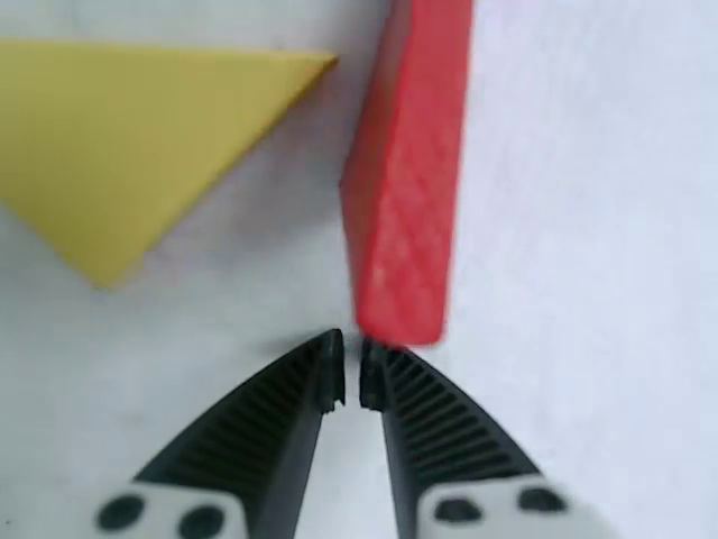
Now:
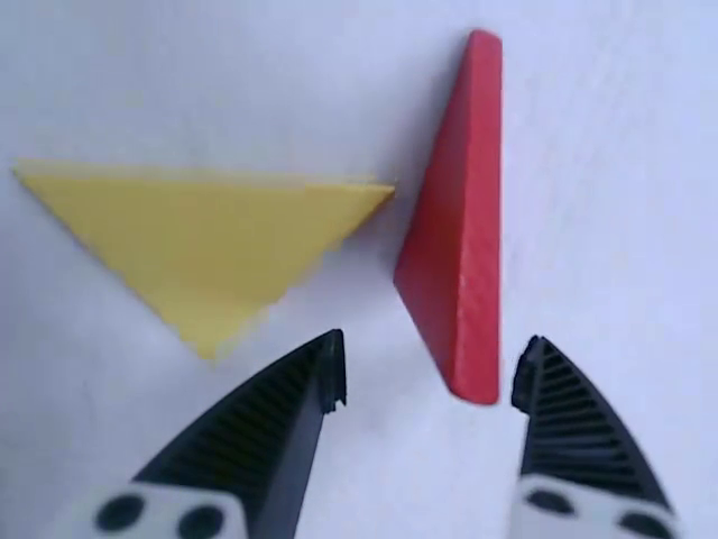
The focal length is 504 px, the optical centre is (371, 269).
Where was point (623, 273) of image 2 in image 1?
[676, 181]
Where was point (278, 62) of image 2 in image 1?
out of view
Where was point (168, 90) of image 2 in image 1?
out of view
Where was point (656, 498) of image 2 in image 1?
on the gripper
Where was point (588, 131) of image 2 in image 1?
out of view
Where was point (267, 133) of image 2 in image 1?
out of view
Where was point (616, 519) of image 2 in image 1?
on the gripper
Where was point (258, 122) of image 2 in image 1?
out of view
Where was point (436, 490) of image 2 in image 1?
hidden
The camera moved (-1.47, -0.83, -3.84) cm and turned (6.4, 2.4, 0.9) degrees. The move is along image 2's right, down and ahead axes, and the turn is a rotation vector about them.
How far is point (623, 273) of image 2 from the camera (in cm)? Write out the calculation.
Same point in image 1: (676, 181)
Lens distortion: small
With the camera's turn undone = (676, 181) rotated by (-6.4, -2.4, -0.9) degrees = (643, 235)
Parallax in y = 235 − 273 = -38 px
Pixels from centre = 235 − 269 = -34 px
Depth = (focal length × move down − pixels from centre × move ahead) ÷ parallax = (504 × (-0.83) − (-34) × (-3.84)) ÷ (-38) = (-418.32 − 130.56) ÷ (-38) = -548.88 ÷ (-38) = 14.4 cm
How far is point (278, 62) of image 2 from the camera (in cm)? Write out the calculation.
Same point in image 1: out of view, so can't triangulate
Estimated depth ≈ 13.0 cm
